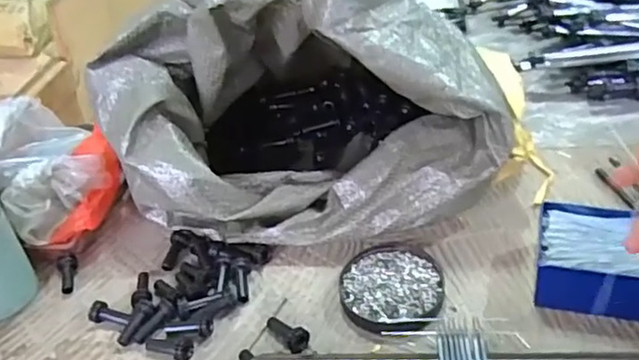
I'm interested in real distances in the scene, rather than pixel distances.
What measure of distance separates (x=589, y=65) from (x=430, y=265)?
0.37 m

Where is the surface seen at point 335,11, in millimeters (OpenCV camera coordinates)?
(13, -133, 480)

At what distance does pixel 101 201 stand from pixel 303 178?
20.8 centimetres

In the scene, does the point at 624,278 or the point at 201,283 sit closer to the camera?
the point at 624,278

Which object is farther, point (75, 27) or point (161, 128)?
point (75, 27)

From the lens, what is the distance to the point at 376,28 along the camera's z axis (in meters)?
0.49

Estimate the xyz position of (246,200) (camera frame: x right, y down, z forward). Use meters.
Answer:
(-0.065, 0.018, 0.550)

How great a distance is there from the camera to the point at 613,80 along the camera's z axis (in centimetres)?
69.9

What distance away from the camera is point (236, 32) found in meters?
0.57

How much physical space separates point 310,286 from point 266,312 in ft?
0.14

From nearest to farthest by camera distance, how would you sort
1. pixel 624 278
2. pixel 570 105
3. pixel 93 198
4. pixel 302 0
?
1. pixel 624 278
2. pixel 302 0
3. pixel 93 198
4. pixel 570 105

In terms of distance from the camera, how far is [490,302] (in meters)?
0.50

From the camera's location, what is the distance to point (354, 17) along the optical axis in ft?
1.58

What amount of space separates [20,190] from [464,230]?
41.5 cm

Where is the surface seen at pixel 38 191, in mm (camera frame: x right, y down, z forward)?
(-266, 11, 585)

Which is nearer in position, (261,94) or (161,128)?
(161,128)

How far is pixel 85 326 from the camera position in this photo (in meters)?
0.53

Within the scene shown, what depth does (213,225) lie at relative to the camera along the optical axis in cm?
60.3

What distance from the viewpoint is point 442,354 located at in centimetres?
43.0

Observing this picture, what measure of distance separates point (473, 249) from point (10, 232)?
0.41 meters

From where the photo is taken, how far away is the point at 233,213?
1.800 feet

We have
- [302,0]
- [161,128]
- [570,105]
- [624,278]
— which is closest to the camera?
[624,278]

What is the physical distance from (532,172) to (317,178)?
0.22 metres
